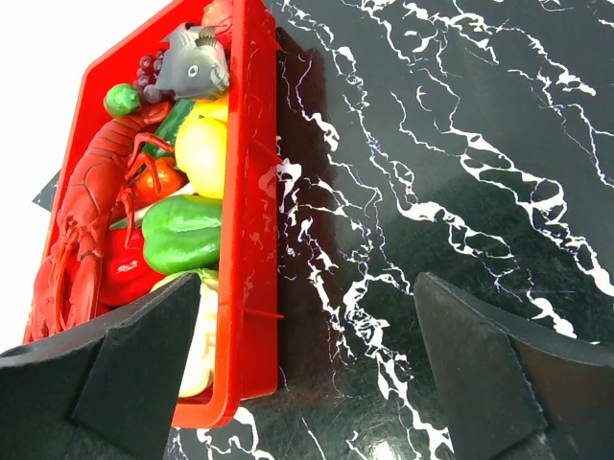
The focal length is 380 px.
1. Suppose the lens is sharp at the distance of the lobster at column 111, row 160. Is the food at column 197, row 379 blurry from being in front of the focus or behind the focus?
in front of the focus
2. Is the claim 'the lobster at column 111, row 160 is not on the right side of the photo' correct?
yes
3. If the gripper pushed the lobster at column 111, row 160 sideways away from itself, which way would the lobster at column 111, row 160 slide, left or right, from the camera's view?
left
4. If the food at column 197, row 379 and the lobster at column 111, row 160 were slid sideways until both sat on one line of sight from the camera, which would block the view of the other, the lobster at column 111, row 160 or the food at column 197, row 379?
the food
5. If you rotated this photo by 180 degrees, would the food at column 197, row 379 be the lower of the two, compared with the lobster at column 111, row 160?
no
